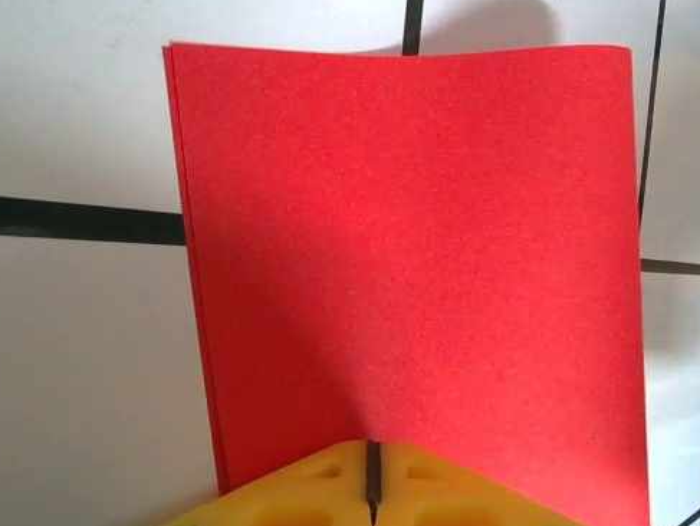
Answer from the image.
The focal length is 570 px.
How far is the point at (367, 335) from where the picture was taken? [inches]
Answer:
3.6 in.
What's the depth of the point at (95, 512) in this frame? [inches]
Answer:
2.7 in.
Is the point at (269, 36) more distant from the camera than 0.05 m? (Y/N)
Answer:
Y.
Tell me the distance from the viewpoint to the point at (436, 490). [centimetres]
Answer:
7.4 cm.
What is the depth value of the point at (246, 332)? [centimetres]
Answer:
7.9 cm.
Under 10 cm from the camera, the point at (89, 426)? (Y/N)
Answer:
Y.
